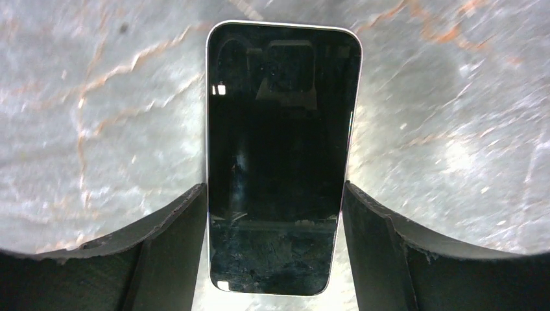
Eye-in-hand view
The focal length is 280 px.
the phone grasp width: 7.2cm
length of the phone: 14.9cm
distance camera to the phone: 13.2cm
